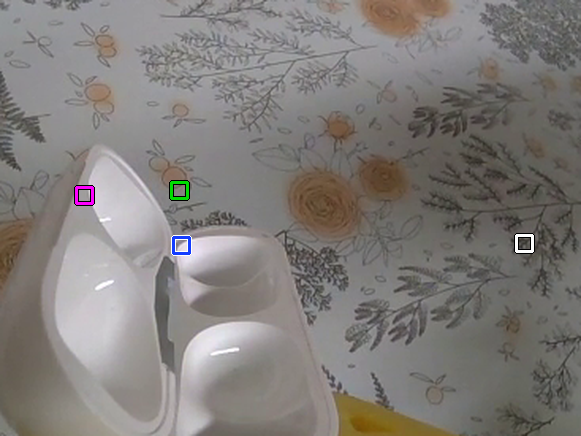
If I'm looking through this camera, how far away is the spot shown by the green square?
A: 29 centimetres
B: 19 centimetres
A
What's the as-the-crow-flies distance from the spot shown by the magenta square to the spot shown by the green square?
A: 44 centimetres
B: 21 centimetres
B
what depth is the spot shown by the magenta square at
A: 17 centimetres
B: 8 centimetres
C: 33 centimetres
B
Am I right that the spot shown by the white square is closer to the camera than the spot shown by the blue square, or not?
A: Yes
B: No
B
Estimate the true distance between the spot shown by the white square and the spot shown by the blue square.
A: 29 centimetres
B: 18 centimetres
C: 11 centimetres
A
